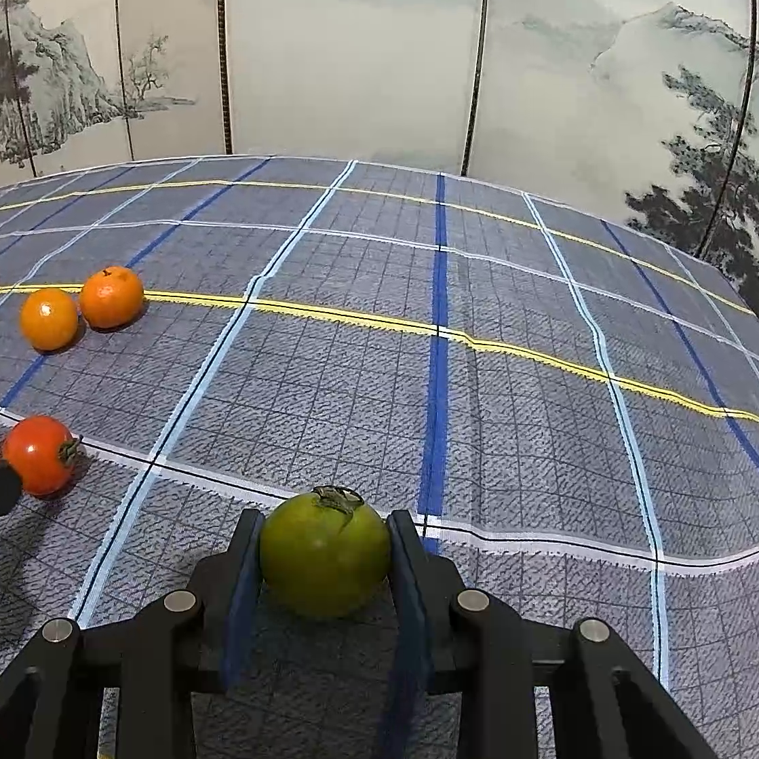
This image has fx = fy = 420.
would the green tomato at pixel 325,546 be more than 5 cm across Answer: Nope
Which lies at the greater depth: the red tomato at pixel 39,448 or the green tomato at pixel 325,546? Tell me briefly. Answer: It's the red tomato.
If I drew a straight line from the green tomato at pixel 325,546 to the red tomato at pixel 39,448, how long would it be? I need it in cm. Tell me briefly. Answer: Roughly 11.0 cm in a straight line.
